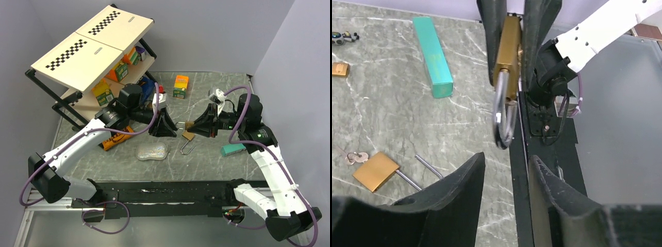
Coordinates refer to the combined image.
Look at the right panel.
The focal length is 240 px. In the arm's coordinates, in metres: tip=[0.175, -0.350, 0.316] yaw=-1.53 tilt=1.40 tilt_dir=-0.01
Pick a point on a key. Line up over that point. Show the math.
Key: at (356, 158)
Spot straight below the gripper: (506, 159)
Gap right in the picture: about -0.202 m
Gap up in the picture: about 0.093 m
Picture right, in the arm's axes = (cos(yaw), sin(yaw)) = (cos(-1.53), sin(-1.53)) = (0.041, -0.999)
Picture up, in the arm's axes = (-sin(yaw), cos(yaw)) = (0.999, 0.041)
Move = gap right * picture right + gap up * picture up = -0.202 * (0.041, -0.999) + 0.093 * (0.999, 0.041) = (0.085, 0.206) m
Target = tip + move = (0.175, -0.350) + (0.085, 0.206) = (0.260, -0.144) m
Distance to move = sqrt(0.085^2 + 0.206^2) = 0.223 m
Lined up already (within 0.02 m)? 0.223 >= 0.02, so no
